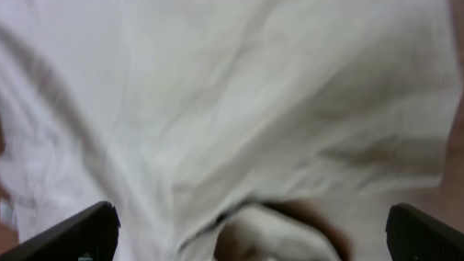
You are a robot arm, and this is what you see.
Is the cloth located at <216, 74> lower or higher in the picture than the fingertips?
Higher.
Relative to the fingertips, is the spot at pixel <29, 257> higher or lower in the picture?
Lower.
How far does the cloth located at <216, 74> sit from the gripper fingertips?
Approximately 0.191 meters.
